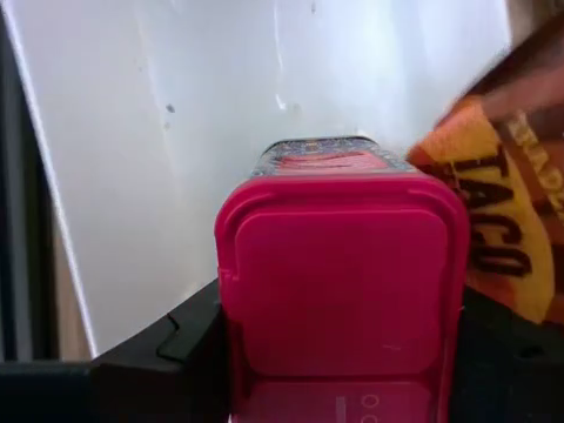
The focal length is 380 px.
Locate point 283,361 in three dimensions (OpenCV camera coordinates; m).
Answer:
(0.000, 0.029, 0.072)

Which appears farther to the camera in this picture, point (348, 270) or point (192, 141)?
point (192, 141)

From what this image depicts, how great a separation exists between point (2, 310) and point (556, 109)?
22.0 cm

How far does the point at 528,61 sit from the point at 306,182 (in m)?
0.055

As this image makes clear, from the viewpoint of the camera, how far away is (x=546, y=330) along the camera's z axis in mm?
66

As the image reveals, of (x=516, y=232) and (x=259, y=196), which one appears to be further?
(x=516, y=232)

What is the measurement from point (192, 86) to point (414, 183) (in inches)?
5.30

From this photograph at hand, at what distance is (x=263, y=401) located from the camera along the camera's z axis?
0.246ft

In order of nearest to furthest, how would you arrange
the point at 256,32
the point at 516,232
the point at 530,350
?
the point at 530,350, the point at 516,232, the point at 256,32

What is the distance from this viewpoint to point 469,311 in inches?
2.95

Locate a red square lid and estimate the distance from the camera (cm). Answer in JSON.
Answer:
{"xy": [341, 288], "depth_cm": 6.9}

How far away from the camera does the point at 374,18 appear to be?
0.166 meters

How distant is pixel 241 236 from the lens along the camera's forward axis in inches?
2.60

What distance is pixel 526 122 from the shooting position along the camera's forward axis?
0.080 metres

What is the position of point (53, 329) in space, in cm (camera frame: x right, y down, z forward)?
(-11.1, 5.7, 18.5)

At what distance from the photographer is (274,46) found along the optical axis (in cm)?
16.9

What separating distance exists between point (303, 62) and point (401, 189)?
0.122m

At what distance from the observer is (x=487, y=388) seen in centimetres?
6.7

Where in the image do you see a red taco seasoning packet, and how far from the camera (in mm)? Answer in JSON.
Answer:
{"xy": [546, 223], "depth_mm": 80}
